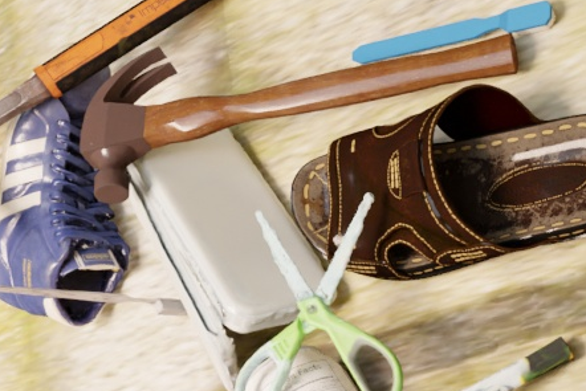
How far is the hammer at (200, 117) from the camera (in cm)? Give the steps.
Opposite edges: (95, 175), (513, 37)
Physical size across the view ≈ 31.3 cm
Size in the image = √((513 - 95)² + (175 - 37)²) = 440 px
Focal length ≈ 1220 px
Depth = focal length · physical size / size in the image = 1220 · 31.3 / 440 = 86.8 cm
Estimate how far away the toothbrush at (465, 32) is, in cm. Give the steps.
Opposite edges: (353, 60), (553, 11)
Physical size across the view ≈ 14.5 cm
Size in the image = √((553 - 353)² + (60 - 11)²) = 206 px
Depth = focal length · physical size / size in the image = 1220 · 14.5 / 206 = 85.9 cm
